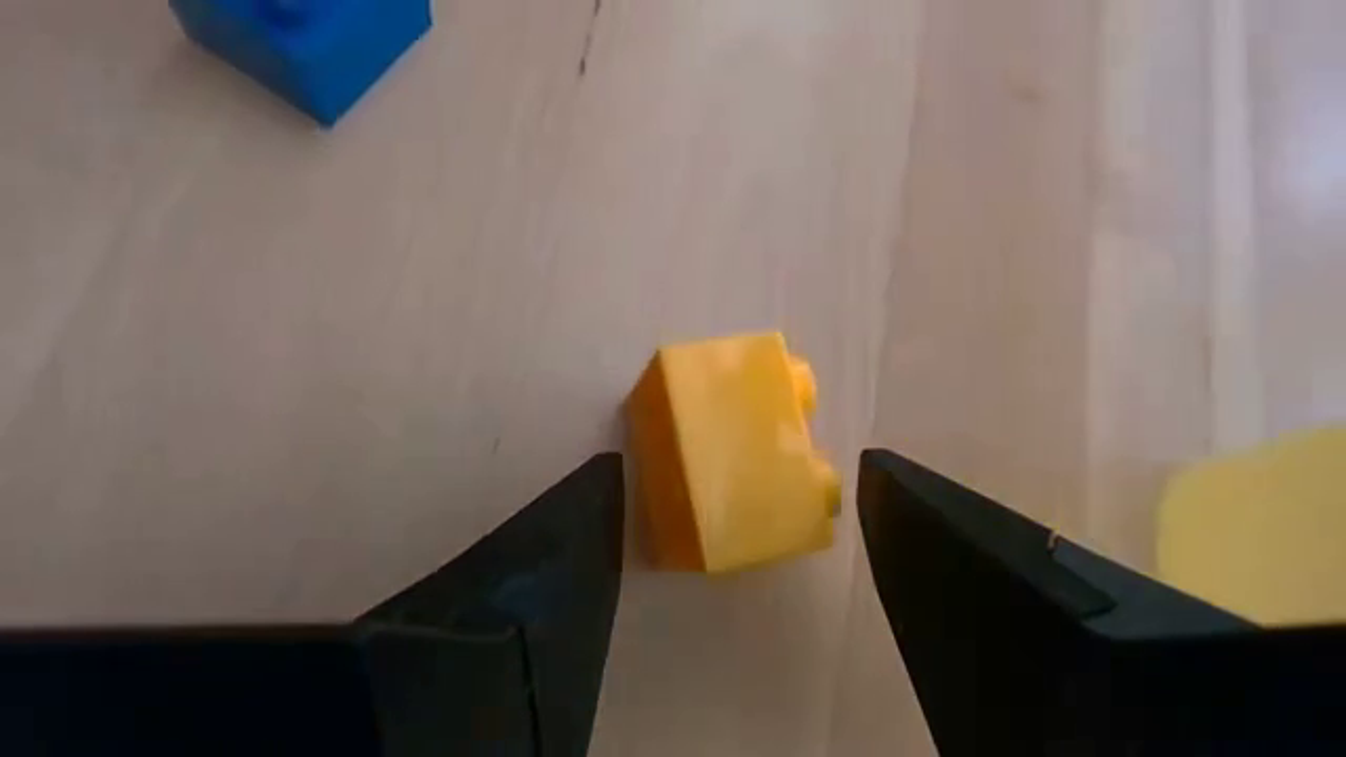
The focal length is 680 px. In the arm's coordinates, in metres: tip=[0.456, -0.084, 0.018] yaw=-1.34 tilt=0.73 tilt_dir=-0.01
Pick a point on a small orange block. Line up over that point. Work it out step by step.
Small orange block: at (741, 486)
Going straight down, the gripper lands at: (737, 493)
Gap right in the image ~ -0.004 m
Gap up in the image ~ -0.001 m
Image right, in the arm's axes = (cos(yaw), sin(yaw)) = (cos(-1.34), sin(-1.34)) = (0.229, -0.973)
Image up, in the arm's axes = (-sin(yaw), cos(yaw)) = (0.973, 0.229)
Move = gap right * image right + gap up * image up = -0.004 * (0.229, -0.973) + (-0.001) * (0.973, 0.229) = (-0.002, 0.004) m
Goal = tip + move = (0.456, -0.084) + (-0.002, 0.004) = (0.454, -0.080) m
Distance to move = sqrt((-0.002)**2 + 0.004**2) = 0.004 m
Lined up already (within 0.02 m)? 0.004 < 0.02, so yes
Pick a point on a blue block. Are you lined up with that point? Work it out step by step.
Blue block: at (316, 49)
Going straight down, the gripper lands at: (737, 493)
Gap right in the image ~ -0.074 m
Gap up in the image ~ 0.072 m
Image right, in the arm's axes = (cos(yaw), sin(yaw)) = (cos(-1.34), sin(-1.34)) = (0.229, -0.973)
Image up, in the arm's axes = (-sin(yaw), cos(yaw)) = (0.973, 0.229)
Move = gap right * image right + gap up * image up = -0.074 * (0.229, -0.973) + 0.072 * (0.973, 0.229) = (0.053, 0.088) m
Goal = tip + move = (0.456, -0.084) + (0.053, 0.088) = (0.509, 0.004) m
Distance to move = sqrt(0.053**2 + 0.088**2) = 0.103 m
Lined up (within 0.02 m)? 0.103 >= 0.02, so no
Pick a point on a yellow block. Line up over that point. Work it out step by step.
Yellow block: at (1254, 505)
Going straight down, the gripper lands at: (737, 493)
Gap right in the image ~ 0.097 m
Gap up in the image ~ 0.001 m
Image right, in the arm's axes = (cos(yaw), sin(yaw)) = (cos(-1.34), sin(-1.34)) = (0.229, -0.973)
Image up, in the arm's axes = (-sin(yaw), cos(yaw)) = (0.973, 0.229)
Move = gap right * image right + gap up * image up = 0.097 * (0.229, -0.973) + 0.001 * (0.973, 0.229) = (0.023, -0.094) m
Goal = tip + move = (0.456, -0.084) + (0.023, -0.094) = (0.479, -0.178) m
Distance to move = sqrt(0.023**2 + (-0.094)**2) = 0.097 m
Lined up already (within 0.02 m)? 0.097 >= 0.02, so no
